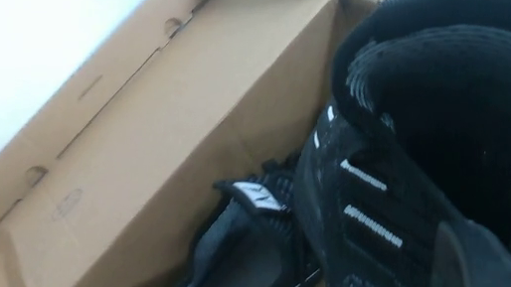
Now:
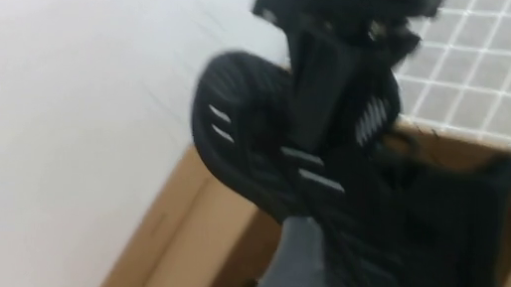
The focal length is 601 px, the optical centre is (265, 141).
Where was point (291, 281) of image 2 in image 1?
on the gripper
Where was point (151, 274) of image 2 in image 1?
[71, 146]
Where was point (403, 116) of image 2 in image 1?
hidden
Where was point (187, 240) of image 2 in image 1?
[129, 114]
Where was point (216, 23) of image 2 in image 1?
out of view
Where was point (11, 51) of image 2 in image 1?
out of view
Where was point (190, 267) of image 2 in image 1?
[135, 147]
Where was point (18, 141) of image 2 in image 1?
out of view
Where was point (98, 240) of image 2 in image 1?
[12, 91]
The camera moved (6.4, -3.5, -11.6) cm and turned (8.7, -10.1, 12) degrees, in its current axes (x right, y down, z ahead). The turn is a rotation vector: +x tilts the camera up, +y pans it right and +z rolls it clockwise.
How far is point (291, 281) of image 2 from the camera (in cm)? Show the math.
Same point in image 1: it moves with the camera, so can't triangulate
Depth ≈ 8.5 cm
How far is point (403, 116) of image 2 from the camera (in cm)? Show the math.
Same point in image 1: hidden, so can't triangulate
Depth ≈ 65.0 cm
